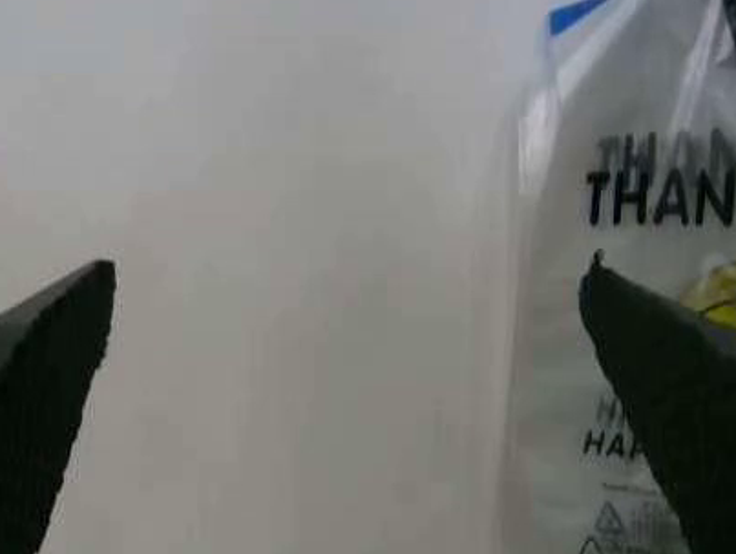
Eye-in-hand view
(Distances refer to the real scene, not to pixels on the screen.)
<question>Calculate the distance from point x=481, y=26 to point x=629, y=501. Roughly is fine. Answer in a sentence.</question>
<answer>They're about 29 cm apart.</answer>
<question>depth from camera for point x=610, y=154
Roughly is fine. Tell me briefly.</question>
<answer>Approximately 44 cm.</answer>
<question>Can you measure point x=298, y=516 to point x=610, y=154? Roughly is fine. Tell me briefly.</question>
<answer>Estimated: 33 cm.</answer>
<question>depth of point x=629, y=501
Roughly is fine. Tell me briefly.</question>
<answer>Depth: 46 cm.</answer>
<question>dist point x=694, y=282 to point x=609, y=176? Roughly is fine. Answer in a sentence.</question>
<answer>My estimate is 8 cm.</answer>
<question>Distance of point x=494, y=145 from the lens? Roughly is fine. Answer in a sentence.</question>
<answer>It's about 47 cm away.</answer>
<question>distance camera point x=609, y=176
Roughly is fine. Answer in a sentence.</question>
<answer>Point x=609, y=176 sits about 44 cm away.</answer>
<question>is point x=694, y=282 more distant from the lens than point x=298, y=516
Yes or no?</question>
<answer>no</answer>
